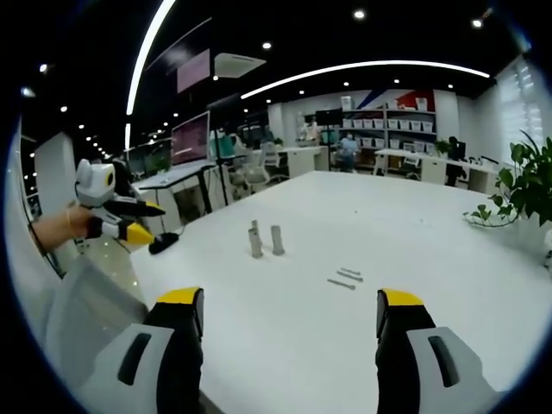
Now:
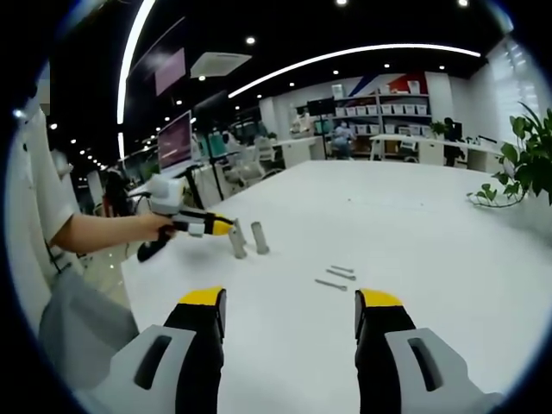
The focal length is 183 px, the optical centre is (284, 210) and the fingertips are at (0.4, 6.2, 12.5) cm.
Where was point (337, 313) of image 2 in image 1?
[348, 311]
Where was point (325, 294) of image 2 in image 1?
[337, 293]
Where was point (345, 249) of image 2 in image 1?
[352, 255]
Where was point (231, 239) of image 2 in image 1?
[250, 239]
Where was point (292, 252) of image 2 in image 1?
[306, 255]
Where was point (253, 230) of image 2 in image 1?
[272, 233]
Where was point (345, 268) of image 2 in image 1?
[352, 270]
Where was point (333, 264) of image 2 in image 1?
[342, 267]
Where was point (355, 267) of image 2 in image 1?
[361, 271]
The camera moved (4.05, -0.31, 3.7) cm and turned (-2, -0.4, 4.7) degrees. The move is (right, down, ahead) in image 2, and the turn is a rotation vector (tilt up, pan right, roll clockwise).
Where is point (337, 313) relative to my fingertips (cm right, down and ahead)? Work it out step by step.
Same point in image 1: (348, 311)
Lens distortion: too large to triangulate
Depth by eye ≈ 20.6 cm
Right of the camera ≈ 6.9 cm
Down from the camera ≈ 13.5 cm
Offset = (right, down, depth) - fingertips = (6.9, 13.5, 20.6) - (0.4, 6.2, 12.5) = (6.5, 7.3, 8.1) cm
Between the fingers? no
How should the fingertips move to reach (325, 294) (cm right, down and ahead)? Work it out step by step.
Same point in image 1: (337, 293)
Lens distortion: too large to triangulate
Depth by eye ≈ 24.0 cm
Right of the camera ≈ 5.9 cm
Down from the camera ≈ 12.1 cm
Offset = (right, down, depth) - fingertips = (5.9, 12.1, 24.0) - (0.4, 6.2, 12.5) = (5.5, 5.9, 11.5) cm
Between the fingers? no
